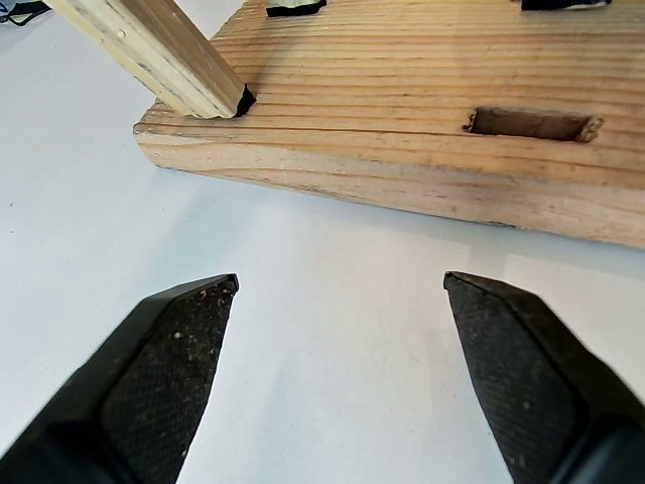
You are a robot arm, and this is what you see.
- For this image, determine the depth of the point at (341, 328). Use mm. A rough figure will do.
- 124 millimetres
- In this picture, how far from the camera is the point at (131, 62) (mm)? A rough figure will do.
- 135 millimetres
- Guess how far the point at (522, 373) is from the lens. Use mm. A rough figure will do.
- 61 millimetres
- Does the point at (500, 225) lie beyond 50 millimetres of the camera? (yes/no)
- Yes
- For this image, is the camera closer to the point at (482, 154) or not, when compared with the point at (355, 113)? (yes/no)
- Yes
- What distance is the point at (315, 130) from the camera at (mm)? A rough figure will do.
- 140 millimetres
